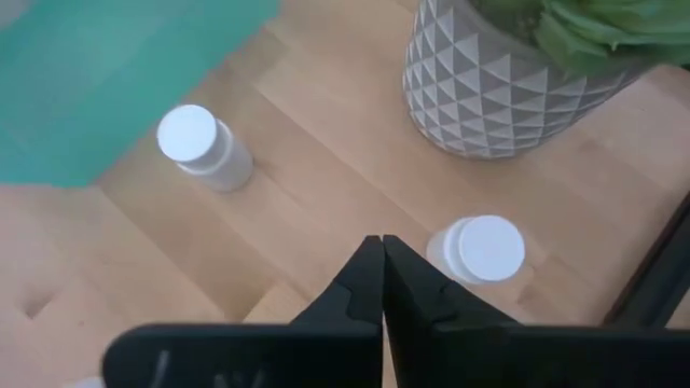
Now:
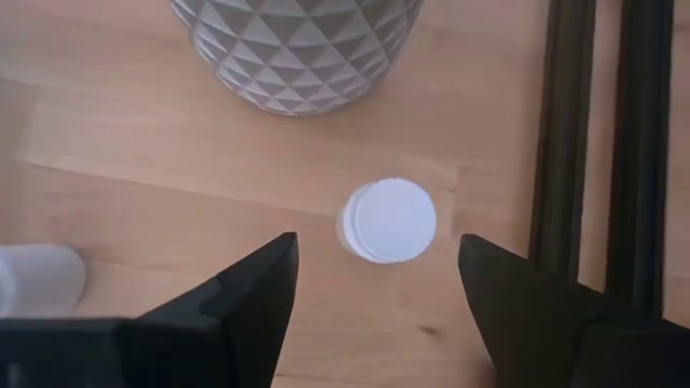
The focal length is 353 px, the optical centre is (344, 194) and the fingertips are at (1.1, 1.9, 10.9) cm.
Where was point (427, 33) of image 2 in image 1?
[578, 139]
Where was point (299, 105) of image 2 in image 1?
[454, 140]
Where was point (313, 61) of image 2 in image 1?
[489, 114]
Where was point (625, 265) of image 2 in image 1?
out of view
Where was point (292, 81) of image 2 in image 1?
[464, 120]
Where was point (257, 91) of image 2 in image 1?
[432, 116]
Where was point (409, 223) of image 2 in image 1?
[500, 253]
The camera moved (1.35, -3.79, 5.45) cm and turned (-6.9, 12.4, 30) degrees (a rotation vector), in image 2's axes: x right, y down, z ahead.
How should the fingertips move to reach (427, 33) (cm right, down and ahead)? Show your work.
Match in image 1: (578, 139)
Lens distortion: small, but there's too little parallax to triangulate reliably
Estimated depth ≈ 23.1 cm
Right of the camera = (x − centre x) × depth / focal length = (427 − 344) × 23.1 / 353 = 5.4 cm
Down from the camera = (y − centre y) × depth / focal length = (33 − 194) × 23.1 / 353 = -10.5 cm
From the fingertips = (right, down, depth) − fingertips = (5.4, -10.5, 23.1) − (1.1, 1.9, 10.9) = (4.3, -12.4, 12.2) cm
Is that point where the fingertips would close? no
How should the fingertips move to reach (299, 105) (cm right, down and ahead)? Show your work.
Match in image 1: (454, 140)
Lens distortion: small
With the camera's turn undone = (454, 140) rotated by (6.9, -12.4, -30) degrees = (328, 71)
Shift in y = 71 − 105 = -34 px
Pixels from centre = 71 − 194 = -123 px
Depth = (focal length × move down − pixels from centre × move ahead) / shift = (353 × (-3.79) − (-123) × 5.45) / (-34) = (-1337.87 − (-670.35)) / (-34) = -667.52 / (-34) = 19.6 cm
Right of the camera = (x − centre x) × depth / focal length = (299 − 344) × 19.6 / 353 = -2.5 cm
Down from the camera = (y − centre y) × depth / focal length = (105 − 194) × 19.6 / 353 = -4.9 cm
From the fingertips = (right, down, depth) − fingertips = (-2.5, -4.9, 19.6) − (1.1, 1.9, 10.9) = (-3.6, -6.8, 8.7) cm
Is that point where the fingertips would close? no
